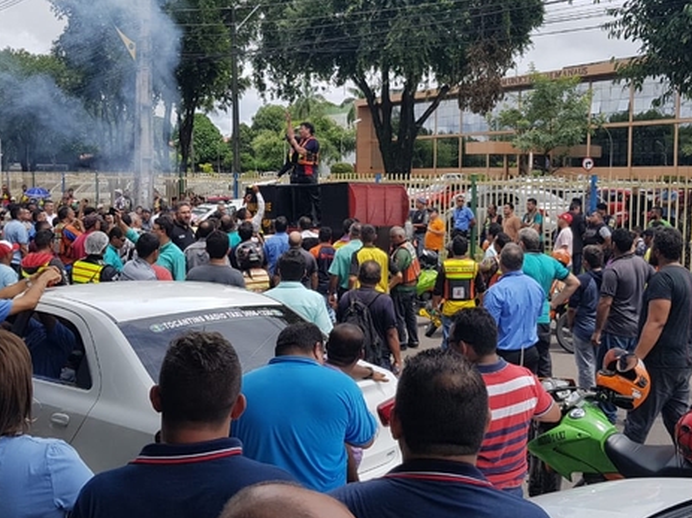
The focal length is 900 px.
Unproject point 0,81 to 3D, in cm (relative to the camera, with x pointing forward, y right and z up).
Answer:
(5059, -1887, 974)

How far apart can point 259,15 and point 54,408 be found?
30722mm

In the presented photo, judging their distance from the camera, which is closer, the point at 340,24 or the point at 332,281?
the point at 332,281

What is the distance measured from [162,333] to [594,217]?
10.6 metres

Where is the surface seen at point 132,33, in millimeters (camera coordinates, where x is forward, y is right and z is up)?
(26203, -6099, 6462)

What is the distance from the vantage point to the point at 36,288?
5120 mm

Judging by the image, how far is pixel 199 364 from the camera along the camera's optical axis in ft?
8.65

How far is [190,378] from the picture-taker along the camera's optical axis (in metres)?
2.59

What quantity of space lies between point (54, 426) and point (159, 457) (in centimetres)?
283

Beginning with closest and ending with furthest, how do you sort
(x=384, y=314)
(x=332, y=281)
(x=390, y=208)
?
1. (x=384, y=314)
2. (x=332, y=281)
3. (x=390, y=208)

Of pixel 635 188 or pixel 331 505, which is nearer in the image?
pixel 331 505

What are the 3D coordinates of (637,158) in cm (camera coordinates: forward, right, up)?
(4980, 1645, 566)

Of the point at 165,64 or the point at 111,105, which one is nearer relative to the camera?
the point at 165,64

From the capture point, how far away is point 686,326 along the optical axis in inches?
249

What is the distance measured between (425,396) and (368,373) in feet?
8.46

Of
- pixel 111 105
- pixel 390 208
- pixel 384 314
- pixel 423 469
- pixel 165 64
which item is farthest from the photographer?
pixel 111 105

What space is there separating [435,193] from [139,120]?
7.23 m

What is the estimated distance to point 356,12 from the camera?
3007 centimetres

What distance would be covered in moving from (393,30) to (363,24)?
1212 mm

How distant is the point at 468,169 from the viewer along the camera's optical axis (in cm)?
5752

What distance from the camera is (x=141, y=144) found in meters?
20.9

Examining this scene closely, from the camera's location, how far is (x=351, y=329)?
4607 millimetres

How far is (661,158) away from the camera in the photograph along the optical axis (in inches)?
1898
